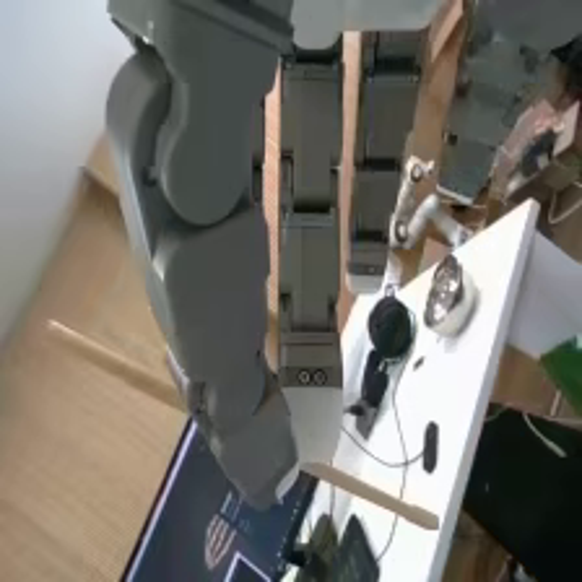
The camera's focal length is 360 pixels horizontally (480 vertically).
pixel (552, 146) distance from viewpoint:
5.4 feet.
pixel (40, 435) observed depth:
7.6 feet.
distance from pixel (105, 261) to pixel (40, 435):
3.1 feet.
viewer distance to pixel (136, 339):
8.1 feet.
